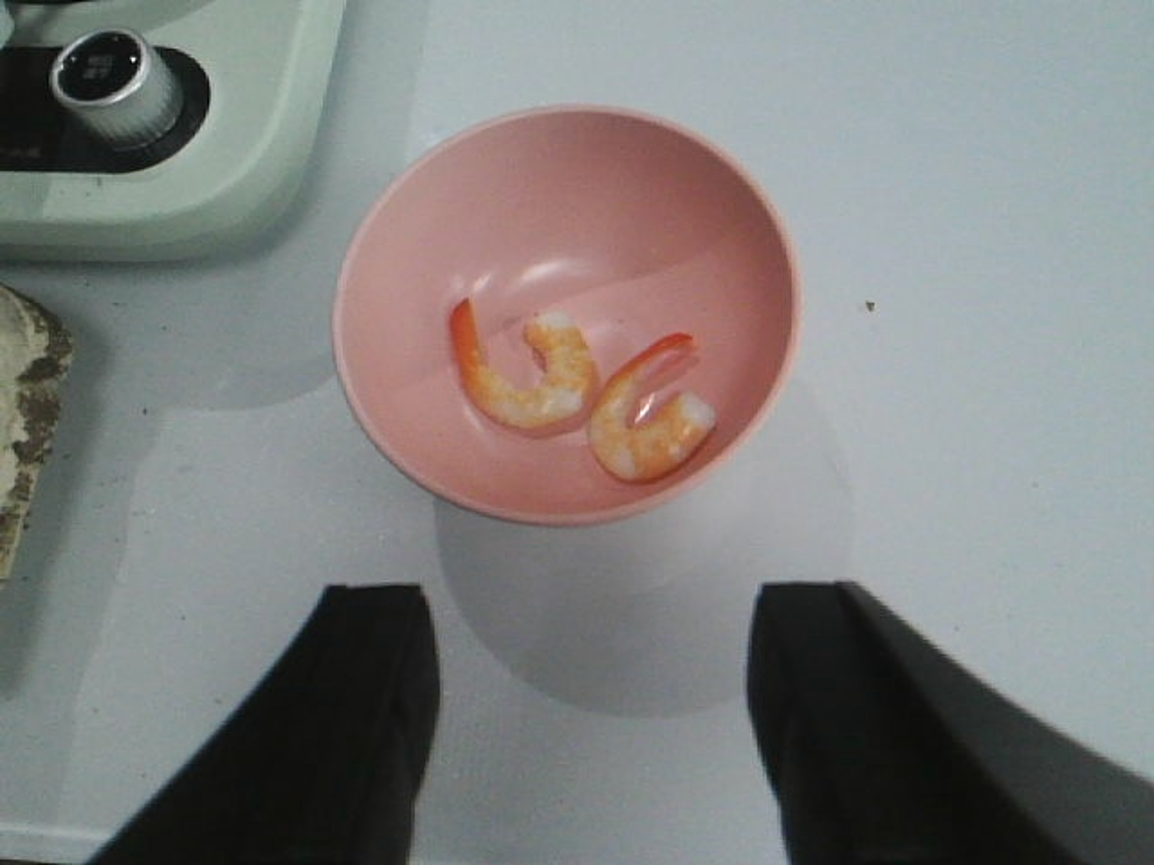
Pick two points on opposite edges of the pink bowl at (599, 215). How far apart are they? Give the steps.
Physical size ~ 13.4 cm
Opposite edges: (334, 315), (797, 315)
Size in pixels = 797 - 334 = 463 px
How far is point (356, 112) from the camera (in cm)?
36.3
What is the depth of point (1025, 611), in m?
0.271
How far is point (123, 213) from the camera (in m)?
0.284
